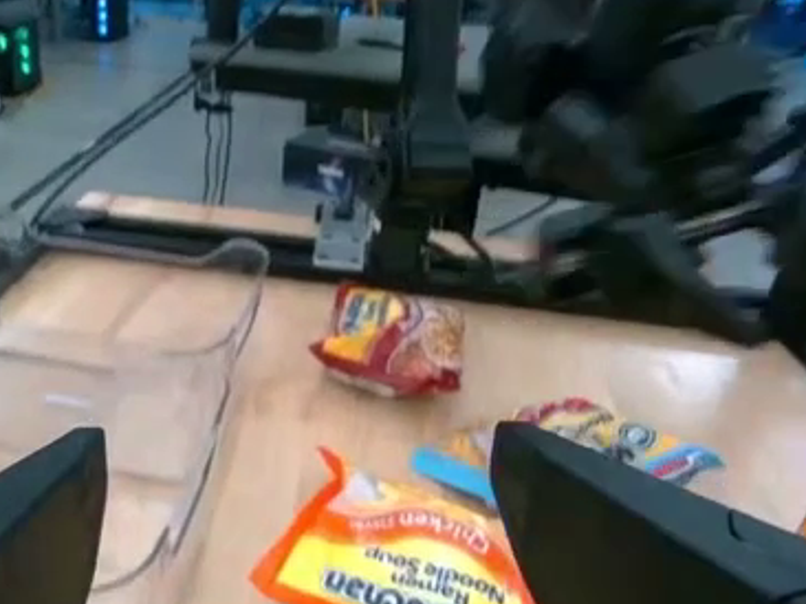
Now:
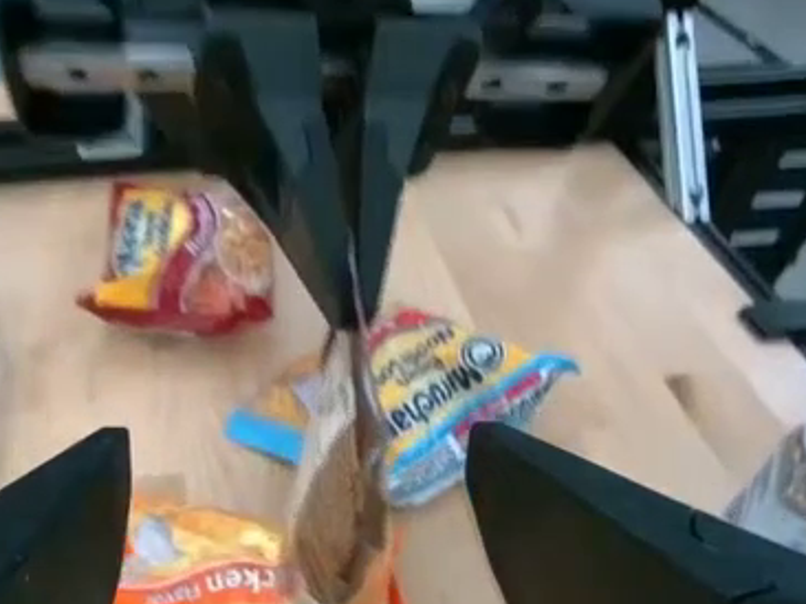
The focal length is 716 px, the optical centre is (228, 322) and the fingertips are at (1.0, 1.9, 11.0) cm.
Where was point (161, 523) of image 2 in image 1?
[370, 476]
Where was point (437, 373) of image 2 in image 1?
[594, 445]
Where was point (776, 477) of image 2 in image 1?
out of view
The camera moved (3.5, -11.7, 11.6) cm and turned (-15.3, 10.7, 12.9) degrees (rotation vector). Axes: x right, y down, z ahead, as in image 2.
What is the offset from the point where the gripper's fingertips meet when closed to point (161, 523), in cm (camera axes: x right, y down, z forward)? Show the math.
Same point in image 1: (370, 476)
Lens distortion: small
With the camera's turn undone = (370, 476) rotated by (15.3, -10.7, -12.9) degrees = (242, 263)
Shift in y = 263 - 523 = -260 px
Pixels from centre = 263 - 322 = -59 px
Depth = (focal length * move down - pixels from centre * move ahead) / shift = (716 * (-11.7) - (-59) * 11.6) / (-260) = (-8377.2 - (-684.4)) / (-260) = -7692.8 / (-260) = 29.6 cm
Right of the camera = (x - centre x) * depth / focal length = (161 - 228) * 29.6 / 716 = -2.8 cm
Down from the camera = (y - centre y) * depth / focal length = (523 - 322) * 29.6 / 716 = 8.3 cm
From the fingertips = (right, down, depth) - fingertips = (-2.8, 8.3, 29.6) - (1.0, 1.9, 11.0) = (-3.8, 6.4, 18.6) cm
Would closing now pinch that exact spot? no
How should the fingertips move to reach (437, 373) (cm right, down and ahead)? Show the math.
Same point in image 1: (594, 445)
Lens distortion: small
With the camera's turn undone = (594, 445) rotated by (15.3, -10.7, -12.9) degrees = (436, 187)
Shift in y = 187 - 373 = -186 px
Pixels from centre = 187 - 322 = -135 px
Depth = (focal length * move down - pixels from centre * move ahead) / shift = (716 * (-11.7) - (-135) * 11.6) / (-186) = (-8377.2 - (-1566)) / (-186) = -6811.2 / (-186) = 36.6 cm
Right of the camera = (x - centre x) * depth / focal length = (437 - 228) * 36.6 / 716 = 10.7 cm
Down from the camera = (y - centre y) * depth / focal length = (373 - 322) * 36.6 / 716 = 2.6 cm
From the fingertips = (right, down, depth) - fingertips = (10.7, 2.6, 36.6) - (1.0, 1.9, 11.0) = (9.7, 0.7, 25.6) cm
Would closing now pinch that exact spot? no
